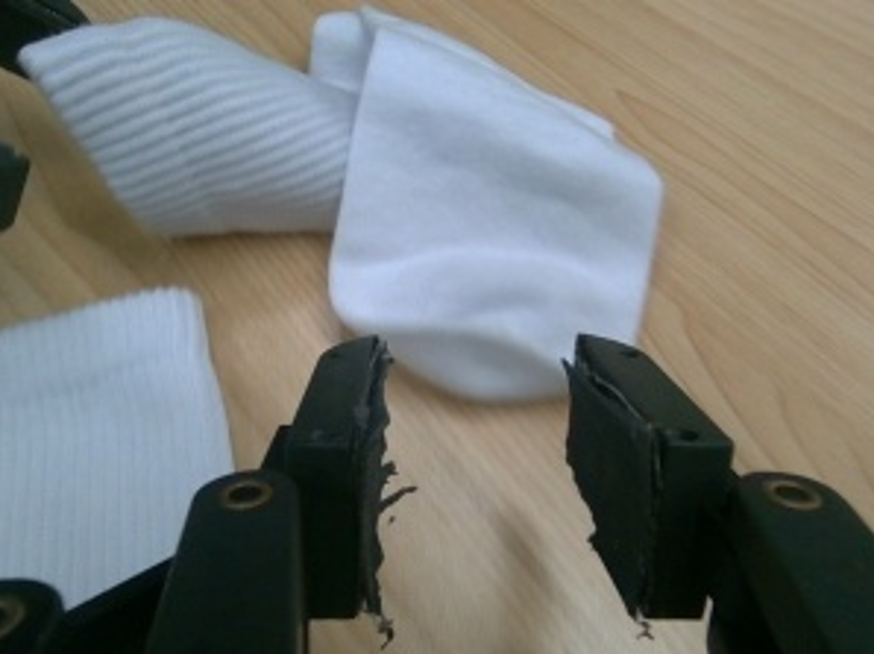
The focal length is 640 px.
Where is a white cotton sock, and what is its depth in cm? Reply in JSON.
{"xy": [212, 130], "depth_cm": 15.2}
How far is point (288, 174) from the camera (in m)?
0.159
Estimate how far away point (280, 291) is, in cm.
17.5
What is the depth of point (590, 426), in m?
0.090
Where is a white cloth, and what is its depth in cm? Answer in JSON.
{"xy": [68, 417], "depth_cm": 15.0}
